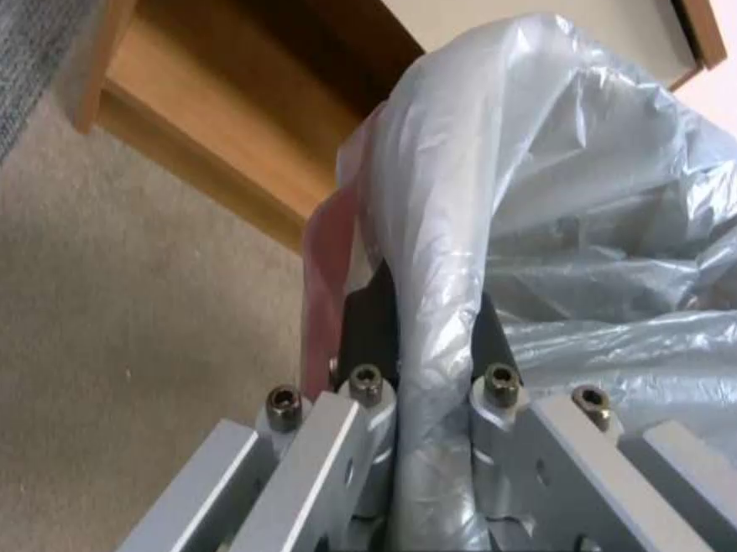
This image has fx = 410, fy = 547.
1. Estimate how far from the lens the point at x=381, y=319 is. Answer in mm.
110 mm from the camera.
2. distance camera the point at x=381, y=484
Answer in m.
0.096 m from the camera.
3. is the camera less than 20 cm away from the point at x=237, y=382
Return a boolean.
False
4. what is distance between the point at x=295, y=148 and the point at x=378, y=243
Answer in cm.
Approximately 42.1 cm.
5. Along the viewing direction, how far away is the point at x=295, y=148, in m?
About 0.516 m from the camera.
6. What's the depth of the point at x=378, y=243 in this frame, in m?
0.122 m, roughly.
